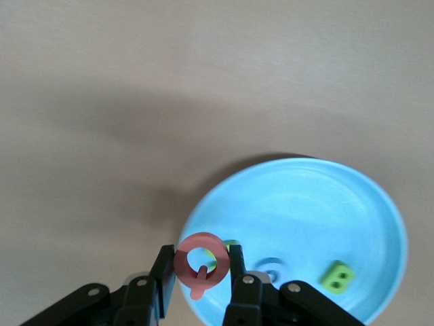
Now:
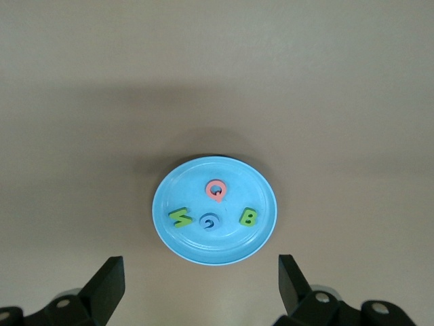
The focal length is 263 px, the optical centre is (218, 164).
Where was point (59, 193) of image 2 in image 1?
[17, 173]
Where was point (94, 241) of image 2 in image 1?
[60, 270]
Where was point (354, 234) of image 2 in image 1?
out of view
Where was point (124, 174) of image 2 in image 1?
[146, 162]
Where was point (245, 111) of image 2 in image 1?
[389, 96]
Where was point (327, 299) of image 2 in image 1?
on the gripper
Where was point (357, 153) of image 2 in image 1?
out of view
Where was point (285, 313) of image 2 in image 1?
on the gripper
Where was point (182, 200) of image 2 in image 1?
[234, 228]
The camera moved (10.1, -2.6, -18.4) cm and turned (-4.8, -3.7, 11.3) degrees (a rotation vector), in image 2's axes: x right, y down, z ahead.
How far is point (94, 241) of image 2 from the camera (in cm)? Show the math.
Same point in image 1: (60, 270)
Lens distortion: small
Corrected for the turn = (60, 270) rotated by (4.8, 3.7, -11.3) degrees = (107, 267)
Shift in y = 267 - 241 = 26 px
Pixels from centre = 267 - 164 = 103 px
Depth = (focal length * move down - pixels from centre * move ahead) / shift = (263 * (-2.6) - 103 * (-18.4)) / 26 = (-683.8 - (-1895.2)) / 26 = 1211.4 / 26 = 46.6 cm
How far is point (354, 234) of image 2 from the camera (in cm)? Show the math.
Same point in image 1: out of view, so can't triangulate
Depth by eye ≈ 45.8 cm
